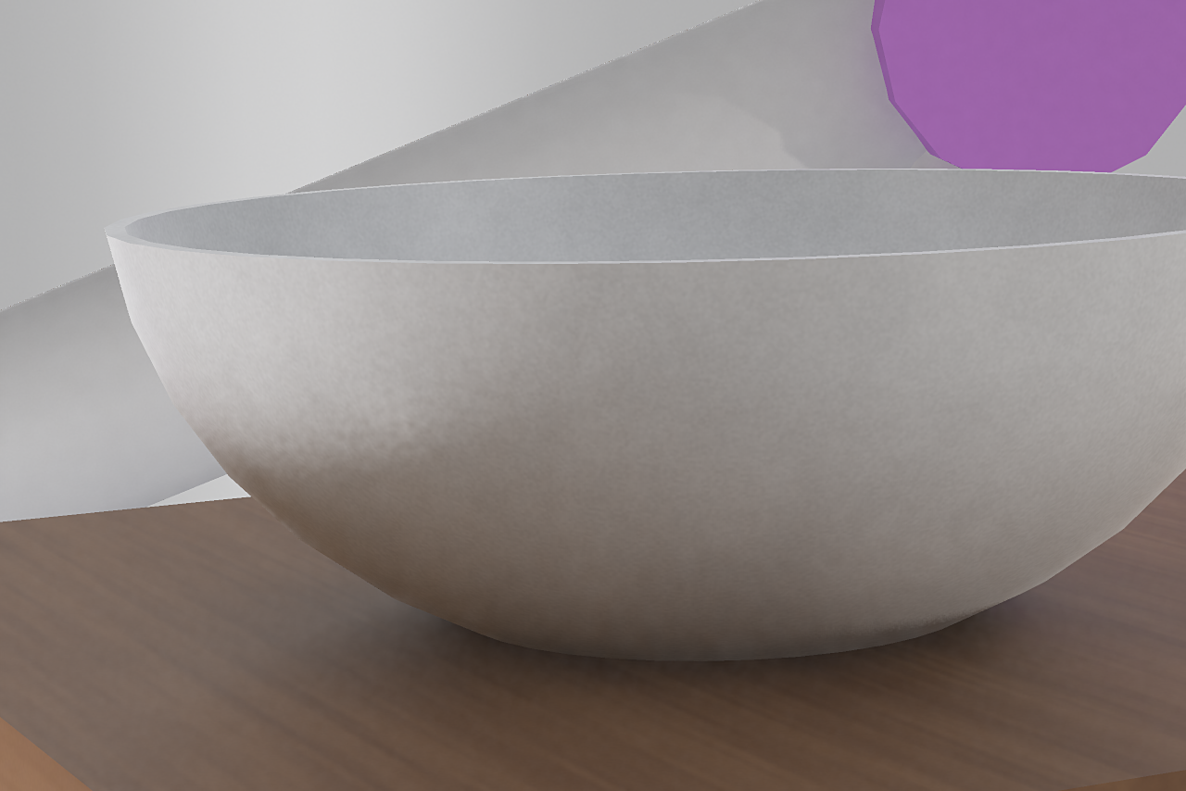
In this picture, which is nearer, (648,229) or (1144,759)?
(1144,759)

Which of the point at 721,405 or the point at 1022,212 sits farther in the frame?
the point at 1022,212

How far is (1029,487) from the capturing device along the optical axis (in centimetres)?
40.3

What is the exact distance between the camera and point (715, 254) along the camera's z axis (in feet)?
1.800

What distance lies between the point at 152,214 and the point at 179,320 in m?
0.066

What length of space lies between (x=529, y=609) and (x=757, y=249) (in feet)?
0.478

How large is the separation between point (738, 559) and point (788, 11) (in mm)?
592

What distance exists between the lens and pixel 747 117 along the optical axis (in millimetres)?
959

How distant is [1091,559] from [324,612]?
0.127 meters

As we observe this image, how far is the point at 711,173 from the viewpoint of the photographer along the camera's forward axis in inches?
21.67

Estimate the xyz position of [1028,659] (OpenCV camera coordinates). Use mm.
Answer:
(62, 37, 428)

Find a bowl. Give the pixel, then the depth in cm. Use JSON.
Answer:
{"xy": [685, 391], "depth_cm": 38.0}

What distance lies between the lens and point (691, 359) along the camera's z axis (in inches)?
14.87

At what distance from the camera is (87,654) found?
0.448m

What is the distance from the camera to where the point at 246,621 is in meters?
0.468

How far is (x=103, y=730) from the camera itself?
40.1 centimetres

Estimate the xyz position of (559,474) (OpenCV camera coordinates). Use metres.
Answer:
(-0.004, 0.010, 0.391)

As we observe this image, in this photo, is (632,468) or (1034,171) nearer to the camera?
(632,468)
